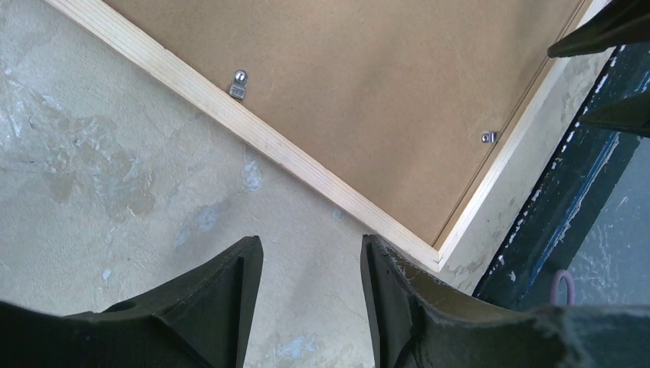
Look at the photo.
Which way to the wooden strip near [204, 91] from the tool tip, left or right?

left

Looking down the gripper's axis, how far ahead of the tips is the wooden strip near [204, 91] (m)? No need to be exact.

0.07 m

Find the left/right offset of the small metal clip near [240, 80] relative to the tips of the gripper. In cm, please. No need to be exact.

4 cm left

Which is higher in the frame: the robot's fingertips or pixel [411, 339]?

the robot's fingertips

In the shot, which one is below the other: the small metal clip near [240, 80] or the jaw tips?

the jaw tips

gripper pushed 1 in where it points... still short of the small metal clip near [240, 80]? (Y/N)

Y

